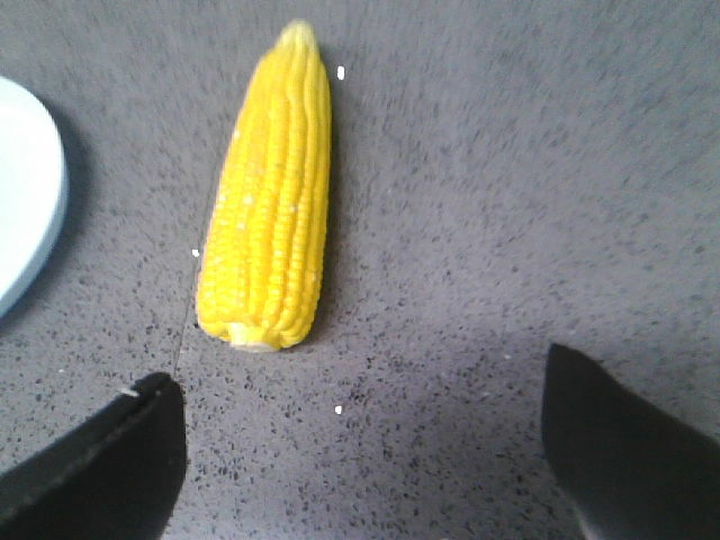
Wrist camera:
Prompt: sideways offset the plate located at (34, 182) vs gripper
Options: 6.8in left | 6.8in right
Response: 6.8in left

Prompt: How far are the fingers' ends from the corn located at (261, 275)?
Options: 1.1in | 9.1in | 2.2in | 4.5in
Response: 4.5in

Prompt: How much further along its pointing direction must the tool tip go to reach the level of the plate?
Options: 7.5in | 3.7in
Response: 7.5in

